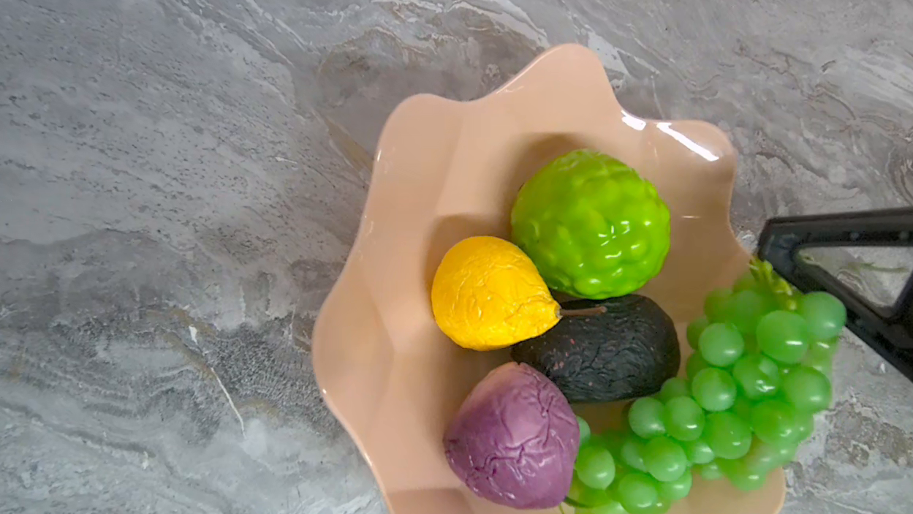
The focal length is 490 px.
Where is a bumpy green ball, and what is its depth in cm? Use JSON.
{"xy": [591, 216], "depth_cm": 21.6}
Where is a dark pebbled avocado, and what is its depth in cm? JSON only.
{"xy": [610, 354], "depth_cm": 23.7}
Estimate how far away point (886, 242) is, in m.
0.192
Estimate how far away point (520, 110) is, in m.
0.245
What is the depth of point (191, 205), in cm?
23.0
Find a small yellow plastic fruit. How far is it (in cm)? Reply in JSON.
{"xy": [493, 305], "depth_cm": 21.7}
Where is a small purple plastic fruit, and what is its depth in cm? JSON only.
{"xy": [513, 433], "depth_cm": 19.9}
